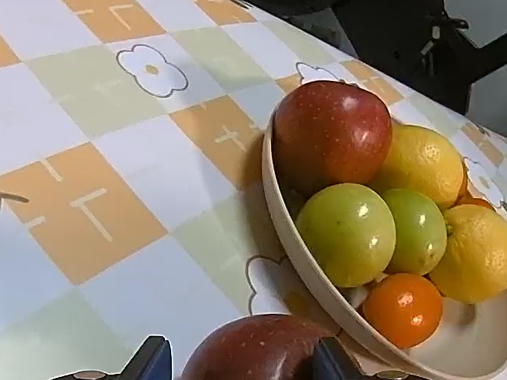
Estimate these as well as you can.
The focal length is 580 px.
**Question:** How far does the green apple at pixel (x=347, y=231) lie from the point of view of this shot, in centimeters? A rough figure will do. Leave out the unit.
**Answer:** 25

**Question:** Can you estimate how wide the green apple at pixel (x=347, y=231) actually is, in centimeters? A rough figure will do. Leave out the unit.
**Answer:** 4

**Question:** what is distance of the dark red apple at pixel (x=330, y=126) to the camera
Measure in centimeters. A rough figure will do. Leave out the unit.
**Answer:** 27

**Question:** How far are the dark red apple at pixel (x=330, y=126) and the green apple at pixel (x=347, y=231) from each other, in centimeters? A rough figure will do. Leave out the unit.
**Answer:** 5

